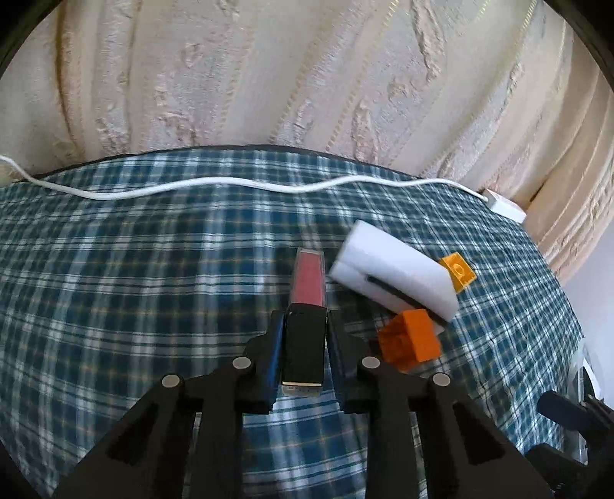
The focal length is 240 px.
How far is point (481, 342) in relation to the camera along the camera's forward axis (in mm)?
150

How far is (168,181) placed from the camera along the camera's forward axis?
19.8 cm

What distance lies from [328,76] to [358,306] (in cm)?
23.0

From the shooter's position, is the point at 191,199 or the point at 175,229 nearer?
the point at 175,229

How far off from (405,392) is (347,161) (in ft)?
0.937

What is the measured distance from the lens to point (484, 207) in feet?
1.162

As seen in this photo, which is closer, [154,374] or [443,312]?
[154,374]

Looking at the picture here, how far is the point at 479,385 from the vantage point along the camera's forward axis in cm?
12.3

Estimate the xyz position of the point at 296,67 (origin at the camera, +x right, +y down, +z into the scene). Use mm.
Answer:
(-7, -192, 183)

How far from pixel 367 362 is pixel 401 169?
1.073 ft

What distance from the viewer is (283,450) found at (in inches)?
3.37

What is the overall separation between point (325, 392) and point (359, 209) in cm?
17.5

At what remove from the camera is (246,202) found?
7.79 inches

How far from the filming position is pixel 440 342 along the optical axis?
14.6 cm

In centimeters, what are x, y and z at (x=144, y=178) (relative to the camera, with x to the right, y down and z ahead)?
(-16.3, -8.0, 19.3)

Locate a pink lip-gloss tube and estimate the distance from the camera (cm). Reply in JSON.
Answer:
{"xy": [307, 307], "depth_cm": 11.7}

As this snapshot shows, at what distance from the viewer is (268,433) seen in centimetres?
9.1

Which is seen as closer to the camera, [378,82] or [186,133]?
[378,82]
